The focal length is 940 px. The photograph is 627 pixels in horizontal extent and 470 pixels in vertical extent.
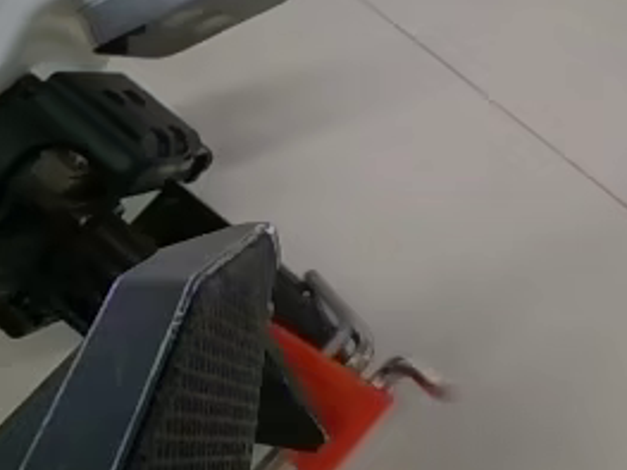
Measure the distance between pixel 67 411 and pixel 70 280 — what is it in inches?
6.05

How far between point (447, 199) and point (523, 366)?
0.082m

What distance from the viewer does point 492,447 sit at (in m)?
0.265

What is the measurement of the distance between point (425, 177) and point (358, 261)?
58 millimetres

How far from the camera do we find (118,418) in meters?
0.067

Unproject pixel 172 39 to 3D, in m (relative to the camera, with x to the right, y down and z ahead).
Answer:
(-0.032, -0.046, 0.225)

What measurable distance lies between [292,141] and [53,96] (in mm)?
148

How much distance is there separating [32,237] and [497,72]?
25.6 cm

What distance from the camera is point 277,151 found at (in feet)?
1.153

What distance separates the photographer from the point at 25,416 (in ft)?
0.229

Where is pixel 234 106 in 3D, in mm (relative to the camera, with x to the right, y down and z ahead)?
(-29, -49, 365)

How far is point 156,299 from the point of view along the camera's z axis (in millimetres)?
80

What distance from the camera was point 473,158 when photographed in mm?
371

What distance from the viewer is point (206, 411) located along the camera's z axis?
0.079 metres

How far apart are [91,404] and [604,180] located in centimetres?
33.7

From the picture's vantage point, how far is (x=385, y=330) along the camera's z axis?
29.2cm

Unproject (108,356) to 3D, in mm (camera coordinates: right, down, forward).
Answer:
(-15, 9, 74)

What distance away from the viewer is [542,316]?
0.313m
